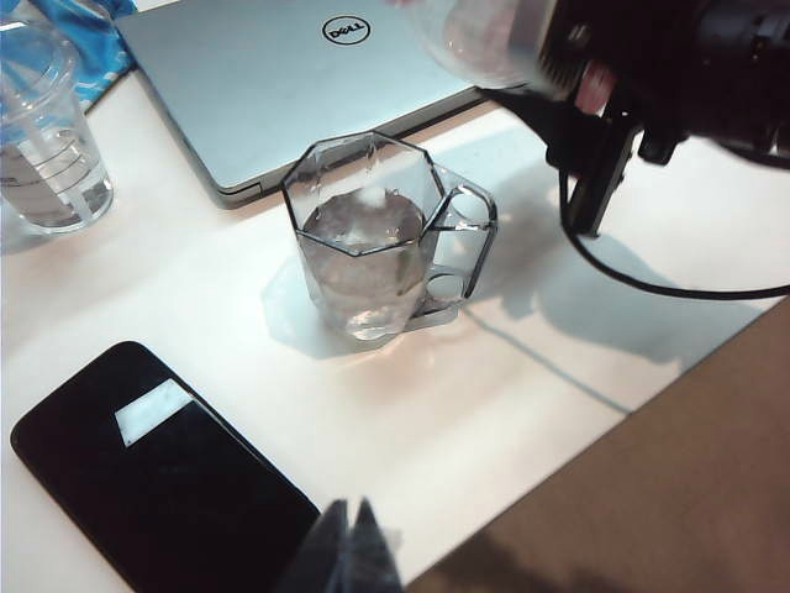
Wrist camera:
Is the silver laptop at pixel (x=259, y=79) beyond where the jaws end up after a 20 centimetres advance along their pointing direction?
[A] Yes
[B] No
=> [A] Yes
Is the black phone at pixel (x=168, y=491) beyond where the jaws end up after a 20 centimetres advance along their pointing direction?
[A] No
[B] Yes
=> [A] No
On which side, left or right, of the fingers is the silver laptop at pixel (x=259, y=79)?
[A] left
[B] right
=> [A] left
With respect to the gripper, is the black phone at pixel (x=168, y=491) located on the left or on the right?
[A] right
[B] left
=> [B] left
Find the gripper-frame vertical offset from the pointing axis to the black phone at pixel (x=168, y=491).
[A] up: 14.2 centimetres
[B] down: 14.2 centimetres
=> [B] down: 14.2 centimetres
